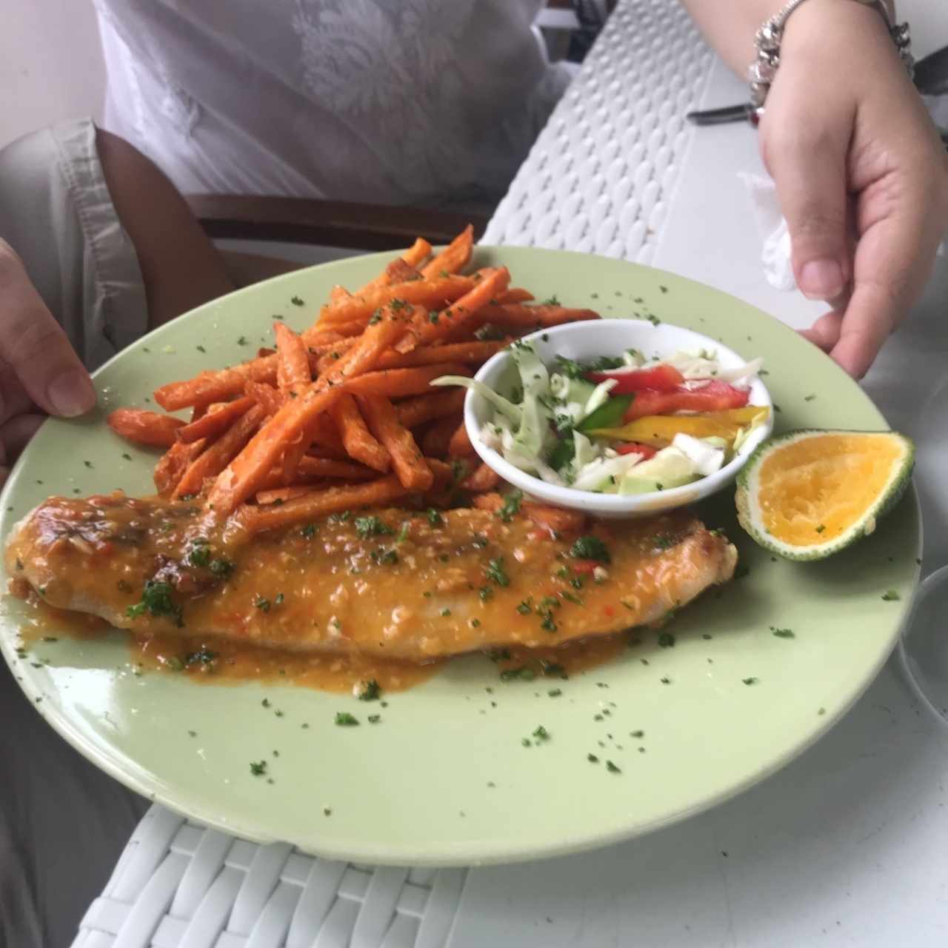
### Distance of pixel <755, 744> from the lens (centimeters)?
32.1 cm

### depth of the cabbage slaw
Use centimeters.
39.9 cm

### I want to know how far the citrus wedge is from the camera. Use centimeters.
36.9 cm

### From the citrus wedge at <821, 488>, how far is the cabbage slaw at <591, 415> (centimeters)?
7.3 cm

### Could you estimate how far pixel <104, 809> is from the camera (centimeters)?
44.7 cm

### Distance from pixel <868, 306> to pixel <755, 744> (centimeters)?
17.8 cm

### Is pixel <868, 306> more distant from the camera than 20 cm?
Yes

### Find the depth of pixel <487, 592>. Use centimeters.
36.1 cm

